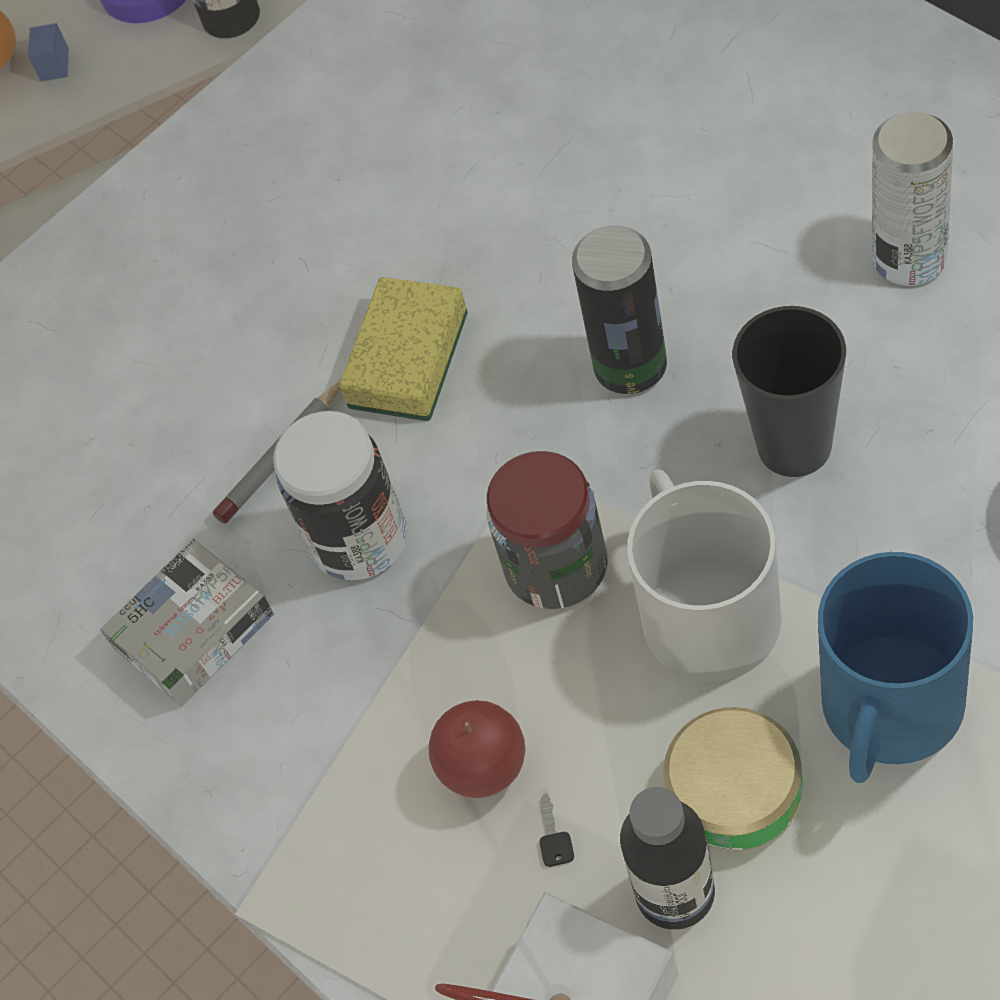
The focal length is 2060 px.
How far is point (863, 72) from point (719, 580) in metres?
0.46

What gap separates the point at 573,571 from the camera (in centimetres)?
133.8

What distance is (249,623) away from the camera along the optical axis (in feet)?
4.58

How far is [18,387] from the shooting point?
1.55 metres

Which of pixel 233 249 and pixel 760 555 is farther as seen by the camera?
pixel 233 249

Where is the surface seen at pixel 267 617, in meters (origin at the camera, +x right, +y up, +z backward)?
(-0.160, -0.081, -1.410)

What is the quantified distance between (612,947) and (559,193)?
0.61 metres

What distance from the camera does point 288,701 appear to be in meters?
1.38

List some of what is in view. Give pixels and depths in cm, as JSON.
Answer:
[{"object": "jar", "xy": [546, 530], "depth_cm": 129.8}]

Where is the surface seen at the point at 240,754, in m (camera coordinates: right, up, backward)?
(-0.172, -0.169, -1.365)

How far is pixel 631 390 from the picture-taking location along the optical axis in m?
1.45

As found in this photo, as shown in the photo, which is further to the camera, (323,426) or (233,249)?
(233,249)

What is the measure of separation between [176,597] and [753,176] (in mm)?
534

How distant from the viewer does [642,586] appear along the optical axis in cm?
126.4

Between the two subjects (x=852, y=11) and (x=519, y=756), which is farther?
(x=852, y=11)

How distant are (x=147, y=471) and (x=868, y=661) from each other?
0.54 m

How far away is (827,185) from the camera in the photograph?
5.019 ft

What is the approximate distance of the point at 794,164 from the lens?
1544mm
